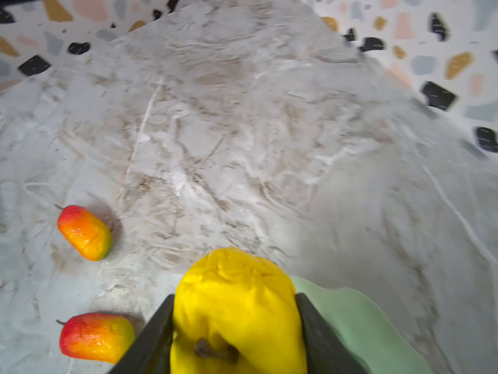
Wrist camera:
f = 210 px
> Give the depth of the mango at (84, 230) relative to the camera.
Close to 10.5 in.
